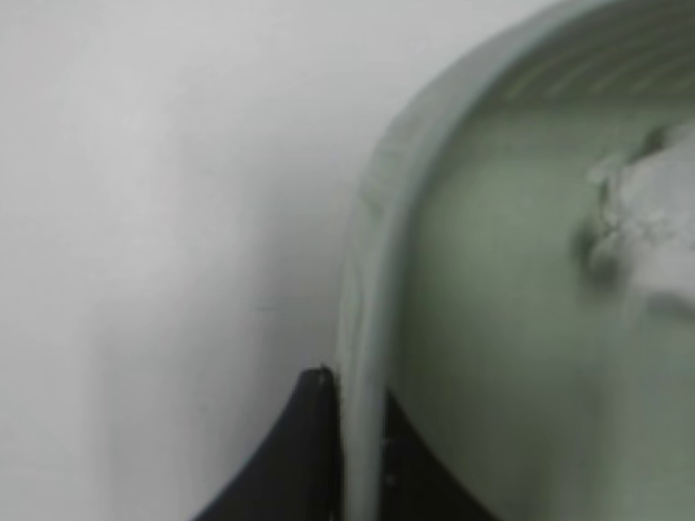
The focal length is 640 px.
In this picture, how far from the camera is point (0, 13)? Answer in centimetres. 17.4 cm
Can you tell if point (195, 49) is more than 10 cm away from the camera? Yes
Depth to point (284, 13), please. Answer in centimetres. 18.6 cm
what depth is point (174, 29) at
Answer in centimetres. 18.2 cm
